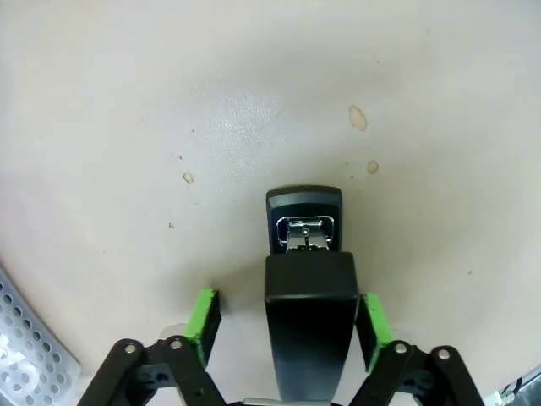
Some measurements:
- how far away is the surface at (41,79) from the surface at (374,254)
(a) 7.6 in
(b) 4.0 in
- a
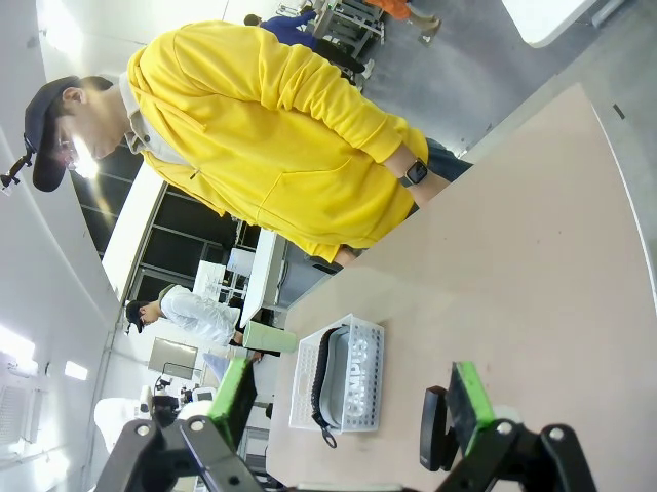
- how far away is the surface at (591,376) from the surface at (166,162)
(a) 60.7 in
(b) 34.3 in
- b
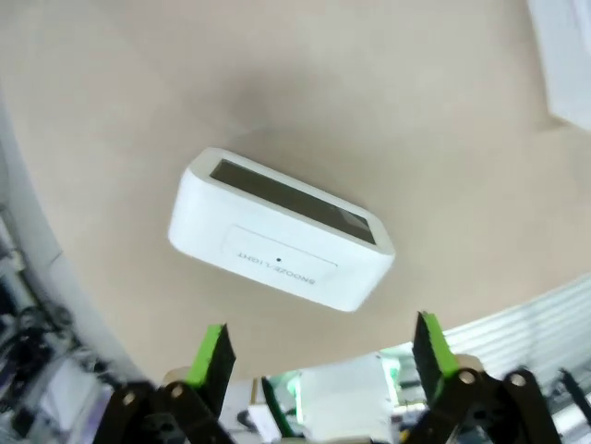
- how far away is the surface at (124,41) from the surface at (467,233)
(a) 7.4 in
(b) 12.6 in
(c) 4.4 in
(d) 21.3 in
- b
